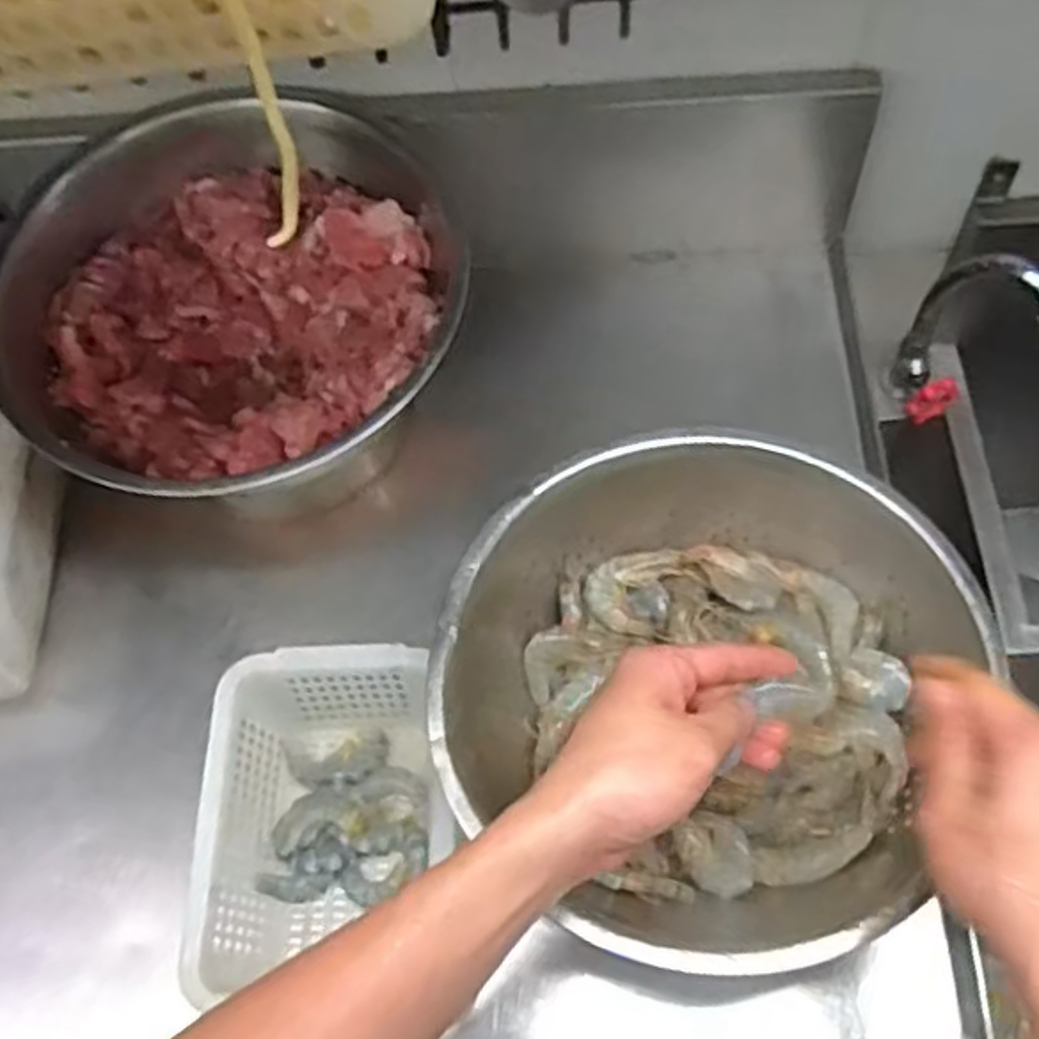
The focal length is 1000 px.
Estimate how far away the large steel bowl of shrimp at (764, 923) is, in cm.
63.4
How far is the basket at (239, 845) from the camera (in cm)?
66.3
